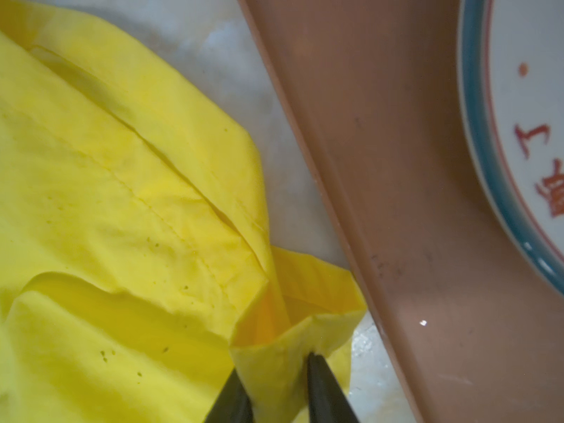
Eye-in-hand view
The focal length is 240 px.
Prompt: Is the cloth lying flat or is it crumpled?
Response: It's crumpled, with loose folds and a bunched-up corner.

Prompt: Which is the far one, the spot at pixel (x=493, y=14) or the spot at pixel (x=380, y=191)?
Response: the spot at pixel (x=380, y=191)

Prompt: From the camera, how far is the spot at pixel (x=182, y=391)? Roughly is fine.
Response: about 13cm

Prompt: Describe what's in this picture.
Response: A gripper's dark fingertips are at a bunched-up part of a yellow cloth on a pale surface, next to a brown tray-like surface holding a white dish with a blue-green rim and red markings.

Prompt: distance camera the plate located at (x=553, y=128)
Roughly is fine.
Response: about 8cm

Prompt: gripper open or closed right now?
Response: It looks nearly closed, with the dark fingertips close together at the bottom edge.

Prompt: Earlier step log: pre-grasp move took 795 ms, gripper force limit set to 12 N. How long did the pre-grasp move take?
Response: The pre-grasp move took 795 ms.

